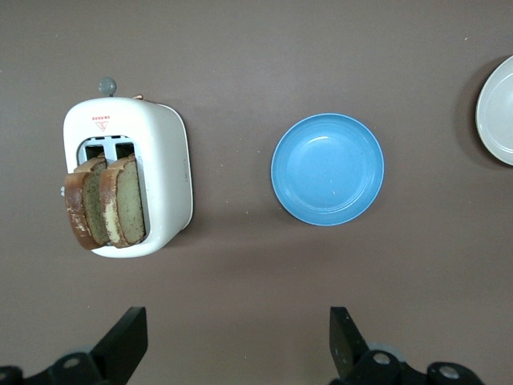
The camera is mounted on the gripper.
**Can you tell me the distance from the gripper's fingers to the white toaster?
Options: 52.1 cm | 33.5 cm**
33.5 cm

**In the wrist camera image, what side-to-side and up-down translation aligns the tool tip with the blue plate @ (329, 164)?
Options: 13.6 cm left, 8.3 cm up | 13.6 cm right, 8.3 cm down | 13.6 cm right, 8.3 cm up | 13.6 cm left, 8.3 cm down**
13.6 cm right, 8.3 cm up

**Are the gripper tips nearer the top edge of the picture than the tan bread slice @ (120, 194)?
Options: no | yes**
no

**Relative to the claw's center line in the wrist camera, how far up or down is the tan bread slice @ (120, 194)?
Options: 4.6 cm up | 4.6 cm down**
4.6 cm up

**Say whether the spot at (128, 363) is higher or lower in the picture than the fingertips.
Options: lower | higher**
lower

